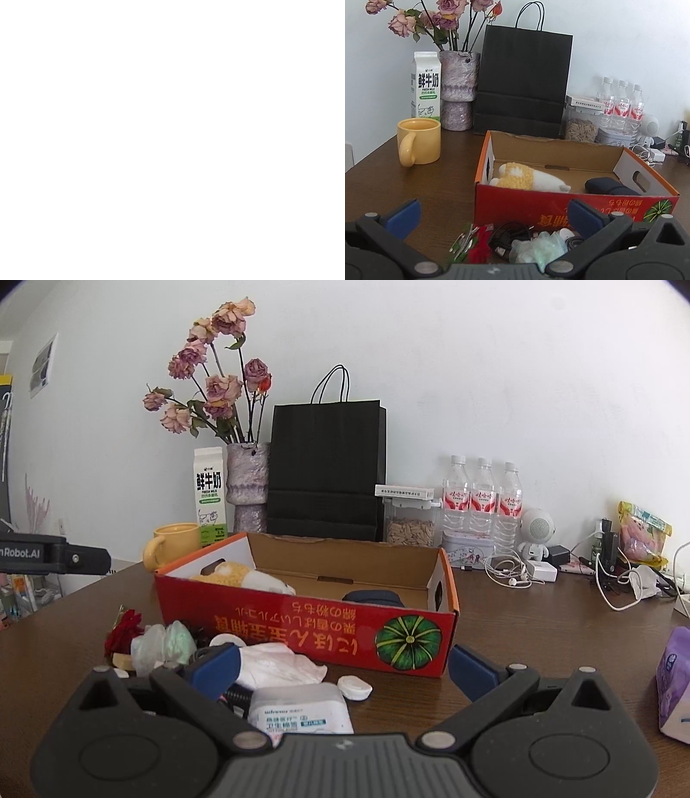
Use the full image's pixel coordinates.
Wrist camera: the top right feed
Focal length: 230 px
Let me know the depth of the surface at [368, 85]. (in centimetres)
73.4 centimetres

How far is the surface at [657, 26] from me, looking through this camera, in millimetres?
682 millimetres

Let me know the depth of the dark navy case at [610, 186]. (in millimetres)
387 millimetres

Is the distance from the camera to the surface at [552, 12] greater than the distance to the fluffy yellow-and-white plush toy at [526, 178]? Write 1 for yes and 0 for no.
1

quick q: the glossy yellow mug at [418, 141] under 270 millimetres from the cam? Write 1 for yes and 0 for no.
0

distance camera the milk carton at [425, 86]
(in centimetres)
57.9 centimetres

